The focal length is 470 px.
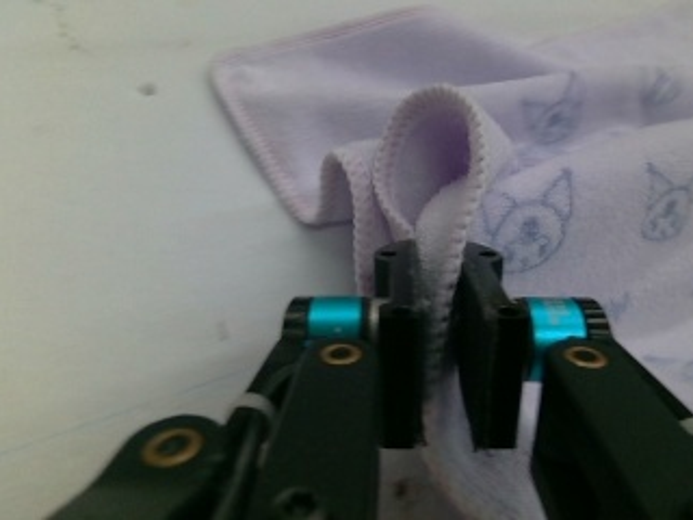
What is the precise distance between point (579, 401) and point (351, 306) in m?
0.04

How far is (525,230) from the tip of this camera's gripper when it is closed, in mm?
37

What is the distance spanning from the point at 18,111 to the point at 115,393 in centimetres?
10.6

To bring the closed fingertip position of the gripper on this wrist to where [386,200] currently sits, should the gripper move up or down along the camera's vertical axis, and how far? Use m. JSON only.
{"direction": "up", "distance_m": 0.022}

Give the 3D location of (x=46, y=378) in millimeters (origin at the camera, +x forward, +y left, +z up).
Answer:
(110, 66, -26)

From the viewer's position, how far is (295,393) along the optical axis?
0.207 ft

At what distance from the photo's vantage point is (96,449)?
0.337ft

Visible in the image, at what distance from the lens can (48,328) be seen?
0.12 meters

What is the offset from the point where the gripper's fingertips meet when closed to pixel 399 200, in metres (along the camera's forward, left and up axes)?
(0.009, 0.006, 0.023)

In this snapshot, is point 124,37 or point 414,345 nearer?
point 414,345

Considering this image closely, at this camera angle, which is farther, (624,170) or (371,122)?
(371,122)

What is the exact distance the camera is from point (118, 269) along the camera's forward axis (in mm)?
129

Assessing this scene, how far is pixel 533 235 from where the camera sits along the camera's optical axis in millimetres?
127

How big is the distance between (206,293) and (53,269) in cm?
3.9

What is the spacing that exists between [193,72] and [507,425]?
0.554 ft

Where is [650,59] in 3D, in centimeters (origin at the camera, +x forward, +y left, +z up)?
(25.0, -17.3, 11.4)

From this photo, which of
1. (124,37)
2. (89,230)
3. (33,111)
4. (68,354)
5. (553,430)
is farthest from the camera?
(124,37)

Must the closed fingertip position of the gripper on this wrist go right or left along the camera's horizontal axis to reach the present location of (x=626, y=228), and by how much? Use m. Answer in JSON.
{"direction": "right", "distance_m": 0.066}

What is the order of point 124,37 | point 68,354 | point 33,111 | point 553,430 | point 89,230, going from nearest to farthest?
point 553,430 < point 68,354 < point 89,230 < point 33,111 < point 124,37

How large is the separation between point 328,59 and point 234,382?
0.14 metres

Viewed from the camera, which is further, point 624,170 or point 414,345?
point 624,170

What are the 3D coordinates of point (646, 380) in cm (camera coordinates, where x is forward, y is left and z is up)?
(6.6, -4.5, -1.8)

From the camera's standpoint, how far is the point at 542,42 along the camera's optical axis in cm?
24.2

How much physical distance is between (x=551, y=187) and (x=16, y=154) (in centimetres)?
15.8

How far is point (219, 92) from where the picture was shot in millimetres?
179

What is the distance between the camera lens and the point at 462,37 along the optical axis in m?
0.20

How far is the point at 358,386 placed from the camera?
6.4 centimetres
